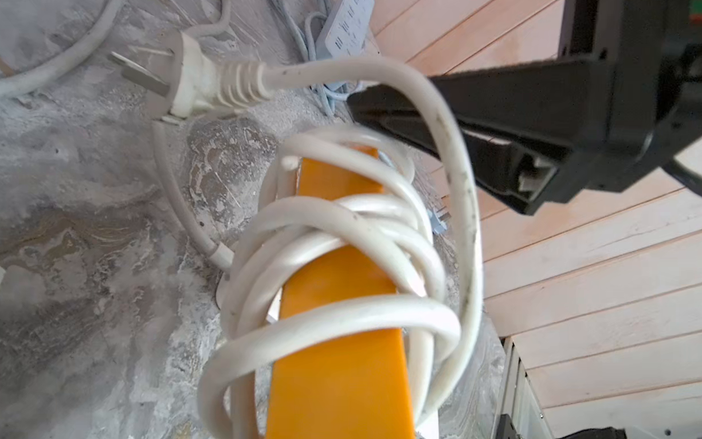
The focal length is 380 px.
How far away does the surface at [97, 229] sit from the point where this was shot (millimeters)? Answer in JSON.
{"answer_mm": 174}

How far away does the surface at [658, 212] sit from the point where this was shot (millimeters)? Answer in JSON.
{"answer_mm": 606}

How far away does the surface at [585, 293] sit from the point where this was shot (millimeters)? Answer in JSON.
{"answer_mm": 662}

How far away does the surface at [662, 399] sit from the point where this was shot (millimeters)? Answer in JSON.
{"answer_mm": 641}

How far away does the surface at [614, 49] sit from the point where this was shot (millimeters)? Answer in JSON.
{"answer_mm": 102}

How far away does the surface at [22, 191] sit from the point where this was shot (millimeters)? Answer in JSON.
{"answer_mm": 154}

